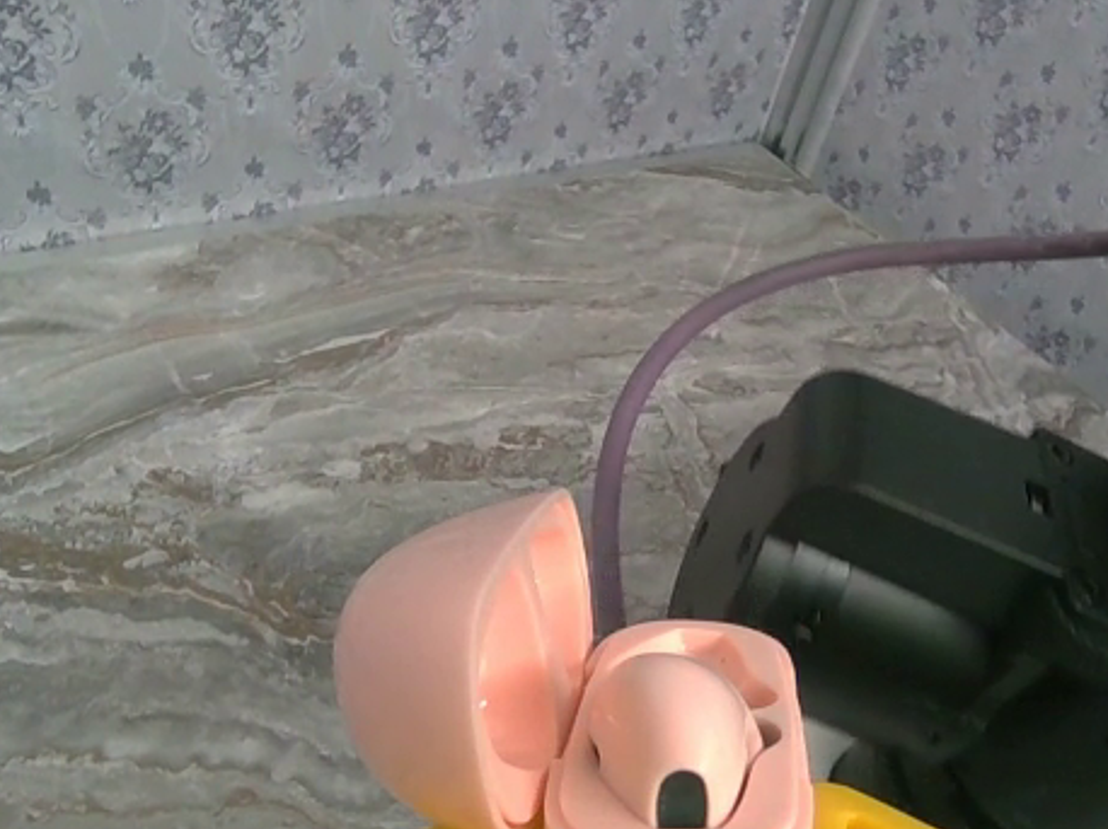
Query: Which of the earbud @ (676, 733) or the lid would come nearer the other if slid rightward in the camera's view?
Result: the lid
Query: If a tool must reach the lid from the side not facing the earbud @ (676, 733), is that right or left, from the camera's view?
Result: left
